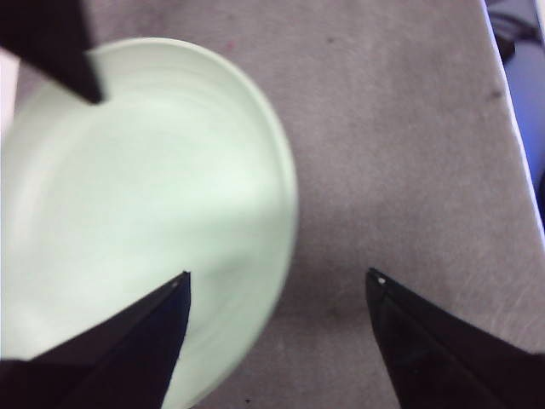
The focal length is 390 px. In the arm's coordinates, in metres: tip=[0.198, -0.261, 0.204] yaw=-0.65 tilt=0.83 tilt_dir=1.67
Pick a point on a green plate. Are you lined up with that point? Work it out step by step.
Green plate: pixel (145, 197)
Going straight down, the gripper lands at: (438, 286)
Offset right in the picture ≈ -0.117 m
Offset up in the picture ≈ 0.052 m
Picture right, in the arm's axes = (cos(yaw), sin(yaw)) = (cos(-0.65), sin(-0.65)) = (0.796, -0.605)
Picture up, in the arm's axes = (-sin(yaw), cos(yaw)) = (0.605, 0.796)
Move = offset right × picture right + offset up × picture up = -0.117 × (0.796, -0.605) + 0.052 × (0.605, 0.796) = (-0.062, 0.112) m
Goal = tip + move = (0.198, -0.261) + (-0.062, 0.112) = (0.136, -0.149) m
Distance to move = √((-0.062)² + 0.112²) = 0.128 m
Lined up (within 0.02 m)? 0.128 ≥ 0.02, so no
